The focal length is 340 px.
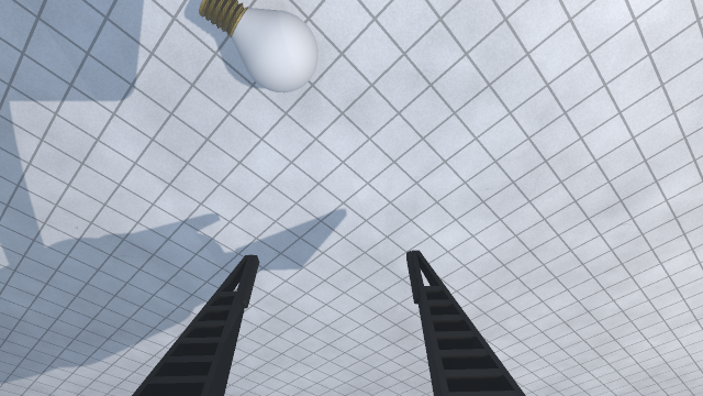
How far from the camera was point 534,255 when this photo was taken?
208 mm

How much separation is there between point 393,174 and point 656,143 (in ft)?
0.415

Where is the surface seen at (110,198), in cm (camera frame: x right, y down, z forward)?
(-12.5, 0.0, 17.6)

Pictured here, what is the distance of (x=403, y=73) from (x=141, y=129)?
0.391 ft

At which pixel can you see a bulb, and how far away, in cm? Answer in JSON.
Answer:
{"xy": [267, 43], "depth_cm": 10.9}

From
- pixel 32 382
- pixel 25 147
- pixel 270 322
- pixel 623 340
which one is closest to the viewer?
pixel 25 147

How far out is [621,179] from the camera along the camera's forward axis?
0.176 m

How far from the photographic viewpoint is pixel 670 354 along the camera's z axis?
0.283 meters

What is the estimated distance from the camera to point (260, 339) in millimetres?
257

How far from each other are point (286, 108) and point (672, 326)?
1.062 ft

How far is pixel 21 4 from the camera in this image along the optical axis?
124 millimetres

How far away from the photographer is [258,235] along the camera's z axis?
194 millimetres

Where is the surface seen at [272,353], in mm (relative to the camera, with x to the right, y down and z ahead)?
(-62, 123, 269)

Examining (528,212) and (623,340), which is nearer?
(528,212)

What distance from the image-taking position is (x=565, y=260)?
211 millimetres

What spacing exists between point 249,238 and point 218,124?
7.0 cm

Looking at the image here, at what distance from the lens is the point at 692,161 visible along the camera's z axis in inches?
6.68

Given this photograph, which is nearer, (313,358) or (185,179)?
(185,179)
